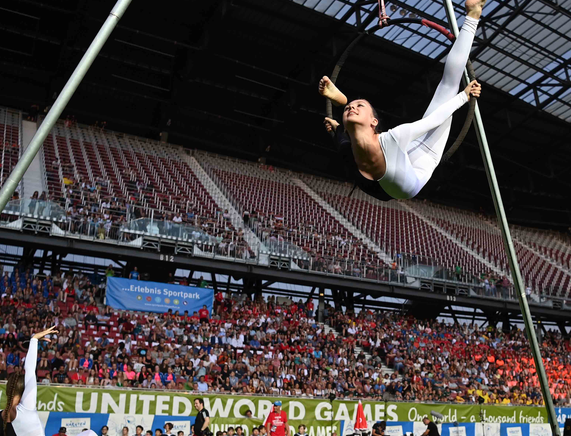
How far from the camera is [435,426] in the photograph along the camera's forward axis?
15.1 m

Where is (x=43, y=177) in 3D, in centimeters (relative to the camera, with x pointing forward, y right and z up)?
(2297, -884, 147)

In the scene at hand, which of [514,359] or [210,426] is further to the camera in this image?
[514,359]

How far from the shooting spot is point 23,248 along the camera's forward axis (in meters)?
23.0

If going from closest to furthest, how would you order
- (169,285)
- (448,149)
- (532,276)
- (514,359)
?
(448,149)
(169,285)
(514,359)
(532,276)

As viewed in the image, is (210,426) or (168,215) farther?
(168,215)

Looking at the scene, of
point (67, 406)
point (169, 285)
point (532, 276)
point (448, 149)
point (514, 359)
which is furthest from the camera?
point (532, 276)

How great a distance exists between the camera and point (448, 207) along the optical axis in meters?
37.0

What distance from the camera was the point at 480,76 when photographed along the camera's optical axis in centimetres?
2825

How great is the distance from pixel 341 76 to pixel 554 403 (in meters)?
16.9

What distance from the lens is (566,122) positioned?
103 feet

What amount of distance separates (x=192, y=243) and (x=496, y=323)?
16.9 m

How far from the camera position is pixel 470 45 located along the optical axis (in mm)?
5366

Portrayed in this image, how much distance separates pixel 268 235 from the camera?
24.2 metres

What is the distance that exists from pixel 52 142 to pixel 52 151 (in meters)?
0.98

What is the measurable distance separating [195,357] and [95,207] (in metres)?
6.66

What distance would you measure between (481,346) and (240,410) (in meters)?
14.7

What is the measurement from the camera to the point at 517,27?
25.3 m

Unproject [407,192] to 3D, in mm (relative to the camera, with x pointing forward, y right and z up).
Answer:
(4869, 983, 202)

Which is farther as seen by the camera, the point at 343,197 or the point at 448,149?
the point at 343,197

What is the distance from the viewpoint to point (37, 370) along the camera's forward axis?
15.4 metres

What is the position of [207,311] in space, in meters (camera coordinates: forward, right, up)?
(21.25, -2.68, -3.24)

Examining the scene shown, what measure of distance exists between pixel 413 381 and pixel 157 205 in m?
11.7
